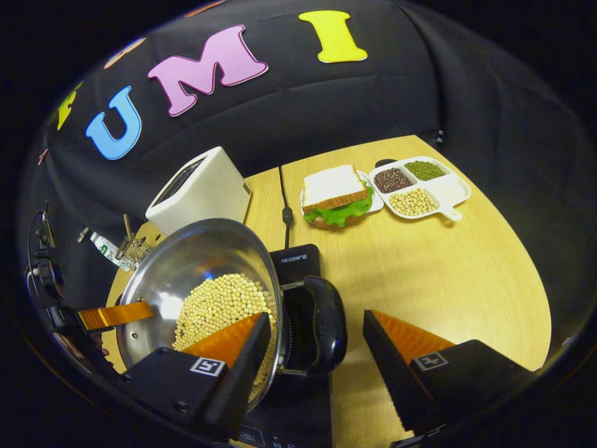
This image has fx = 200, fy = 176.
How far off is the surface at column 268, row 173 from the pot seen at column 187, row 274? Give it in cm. About 40.0 centimetres
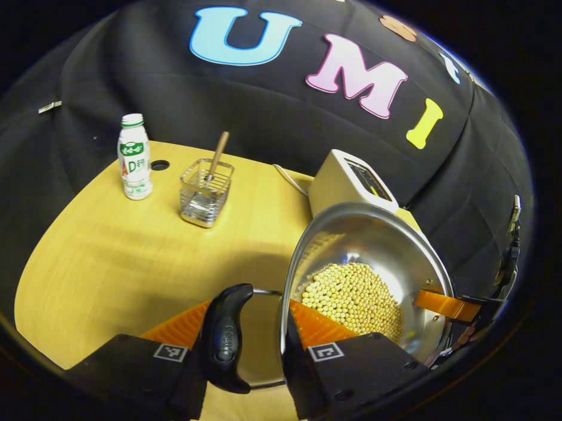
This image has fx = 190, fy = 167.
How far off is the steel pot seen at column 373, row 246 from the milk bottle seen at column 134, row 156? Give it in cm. About 41.6 centimetres
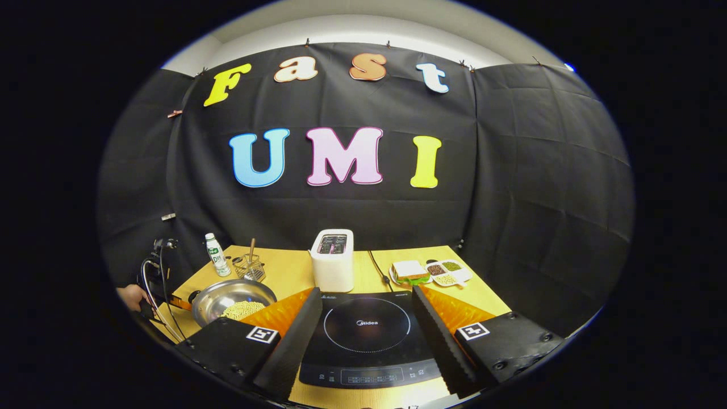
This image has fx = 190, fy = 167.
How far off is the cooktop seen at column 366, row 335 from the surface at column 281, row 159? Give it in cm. About 86.9 centimetres
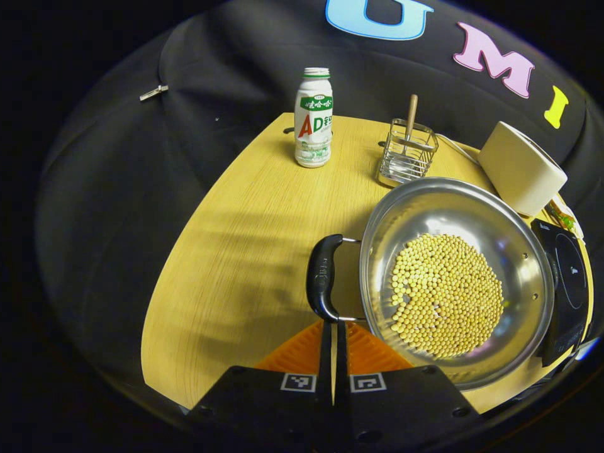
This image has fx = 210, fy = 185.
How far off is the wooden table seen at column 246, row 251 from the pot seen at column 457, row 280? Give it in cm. About 26.3 centimetres
